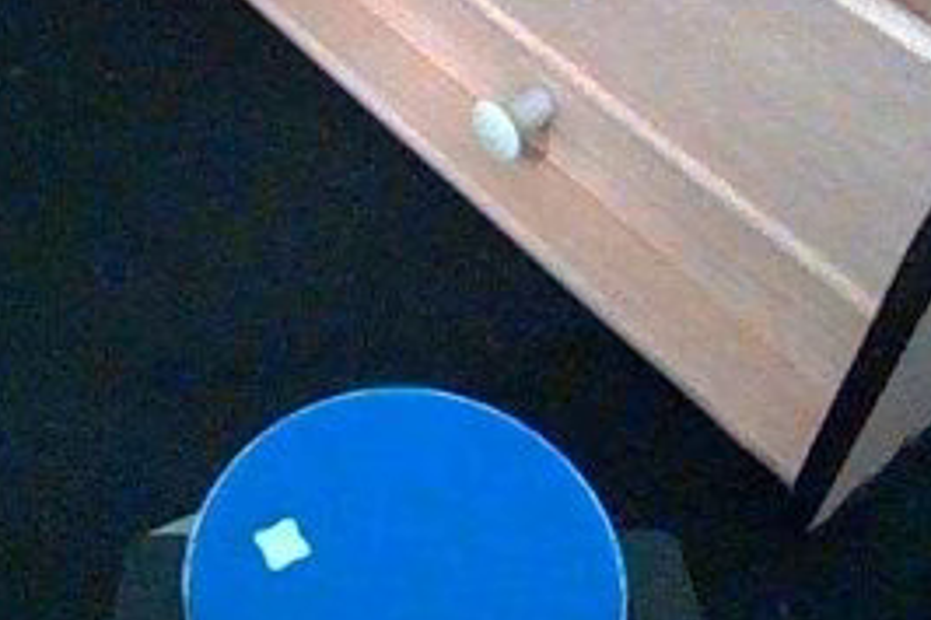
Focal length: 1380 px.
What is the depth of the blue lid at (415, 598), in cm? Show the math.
Real size ≈ 4.6 cm
Edges: (187, 598), (624, 598)
Size in pixels = 624 − 187 = 437 px
Distance from the camera = focal length × real size / size in pixels = 1380 × 4.6 / 437 = 14.5 cm
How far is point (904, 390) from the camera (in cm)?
20.5
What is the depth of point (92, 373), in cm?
25.5
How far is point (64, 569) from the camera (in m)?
0.230
